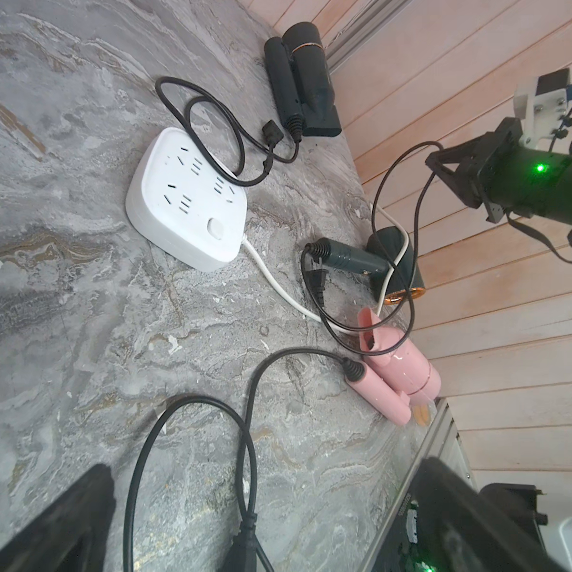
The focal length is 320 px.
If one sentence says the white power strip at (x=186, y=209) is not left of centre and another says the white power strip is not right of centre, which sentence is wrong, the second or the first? the first
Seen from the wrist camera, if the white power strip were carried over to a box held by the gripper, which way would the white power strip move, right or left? right
